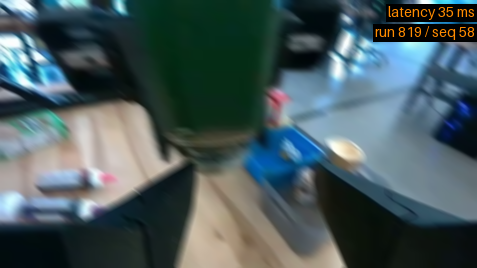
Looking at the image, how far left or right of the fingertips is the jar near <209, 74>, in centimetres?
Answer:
2.0 cm left.
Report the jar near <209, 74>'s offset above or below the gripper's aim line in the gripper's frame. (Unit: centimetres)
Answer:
4.5 cm up.
